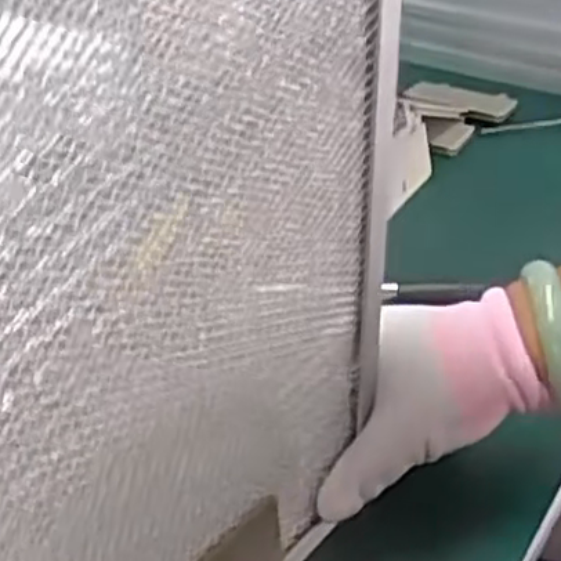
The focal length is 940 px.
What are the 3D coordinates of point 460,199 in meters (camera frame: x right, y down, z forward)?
(0.136, -0.061, 0.701)

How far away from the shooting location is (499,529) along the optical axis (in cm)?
43.4

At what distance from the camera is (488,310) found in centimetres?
41.9

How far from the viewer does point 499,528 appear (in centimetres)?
43.4

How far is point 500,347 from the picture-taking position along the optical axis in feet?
1.333

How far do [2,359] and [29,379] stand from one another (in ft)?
0.048

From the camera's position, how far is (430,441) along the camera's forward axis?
0.403 m

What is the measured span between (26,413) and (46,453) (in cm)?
2.1

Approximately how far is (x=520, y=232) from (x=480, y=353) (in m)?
0.329

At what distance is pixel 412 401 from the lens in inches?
15.93

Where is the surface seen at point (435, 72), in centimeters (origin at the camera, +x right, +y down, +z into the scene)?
(13.6, -18.2, 81.2)

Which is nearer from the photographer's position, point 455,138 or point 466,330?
point 466,330

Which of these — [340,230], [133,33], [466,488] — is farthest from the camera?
[466,488]

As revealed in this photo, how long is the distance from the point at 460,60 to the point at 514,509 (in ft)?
1.502

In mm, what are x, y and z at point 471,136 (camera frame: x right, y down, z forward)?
(145, -109, 702)

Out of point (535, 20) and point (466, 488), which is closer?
point (466, 488)

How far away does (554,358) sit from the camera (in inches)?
15.61

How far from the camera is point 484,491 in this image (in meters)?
0.452

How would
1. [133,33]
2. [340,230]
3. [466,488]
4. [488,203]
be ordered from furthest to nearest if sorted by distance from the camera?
[488,203]
[466,488]
[340,230]
[133,33]

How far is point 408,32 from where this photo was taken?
31.25 inches

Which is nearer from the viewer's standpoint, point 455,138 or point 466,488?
point 466,488

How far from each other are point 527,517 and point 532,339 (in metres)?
0.092

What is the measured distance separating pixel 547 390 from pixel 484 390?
0.027 metres
